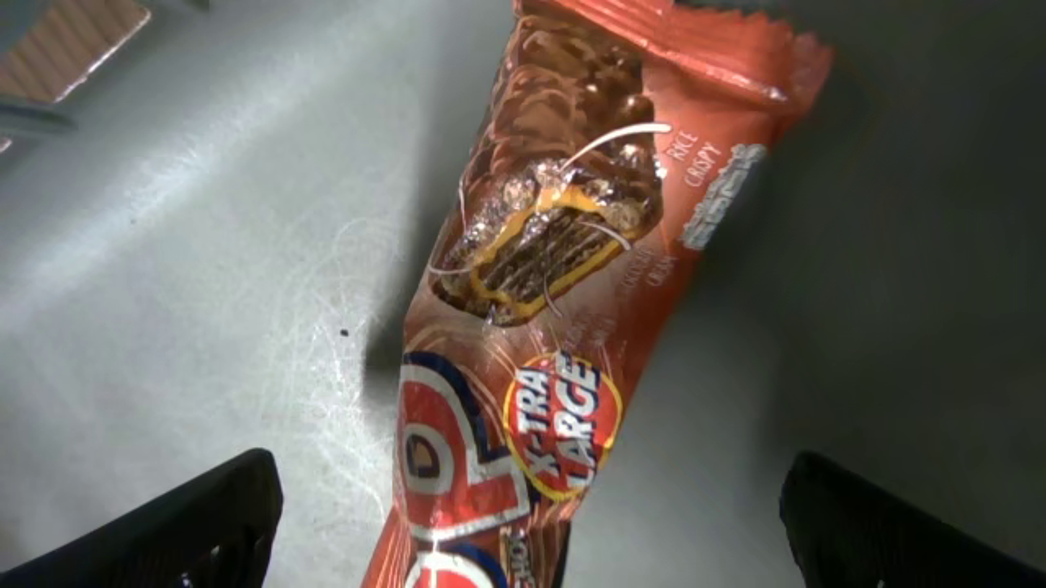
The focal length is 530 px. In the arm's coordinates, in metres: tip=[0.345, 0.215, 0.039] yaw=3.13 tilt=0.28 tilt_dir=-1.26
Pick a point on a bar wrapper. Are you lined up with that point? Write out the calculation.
Bar wrapper: at (540, 327)
Going straight down, the gripper lands at: (521, 482)
Offset right in the image: about 0.003 m
Offset up in the image: about 0.030 m
Image right, in the arm's axes = (cos(yaw), sin(yaw)) = (cos(3.13), sin(3.13)) = (-1.000, 0.012)
Image up, in the arm's axes = (-sin(yaw), cos(yaw)) = (-0.012, -1.000)
Move = offset right * image right + offset up * image up = 0.003 * (-1.000, 0.012) + 0.030 * (-0.012, -1.000) = (-0.003, -0.030) m
New position = tip + move = (0.345, 0.215) + (-0.003, -0.030) = (0.342, 0.185) m
Length of the move = sqrt((-0.003)^2 + (-0.030)^2) = 0.030 m
Lined up (within 0.02 m)? 0.030 >= 0.02, so no
